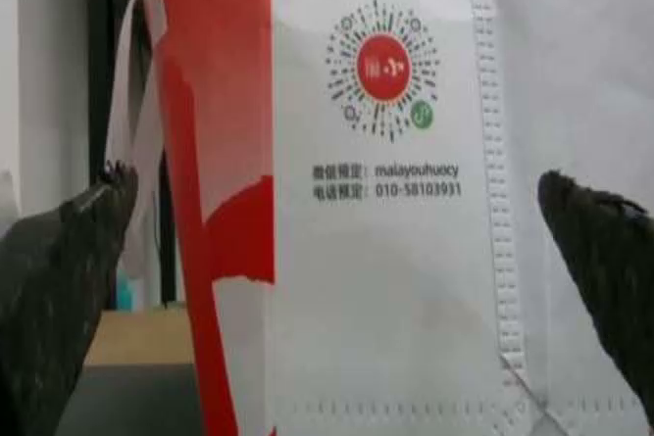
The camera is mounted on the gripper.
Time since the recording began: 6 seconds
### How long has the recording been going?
6 seconds

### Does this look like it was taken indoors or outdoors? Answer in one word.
Indoors

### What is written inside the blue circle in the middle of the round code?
The circle in the middle of the round code is red, not blue, and it has white characters in it.

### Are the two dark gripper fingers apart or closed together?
Apart, with a gap between them

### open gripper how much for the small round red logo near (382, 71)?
It's about 2.1 cm across.

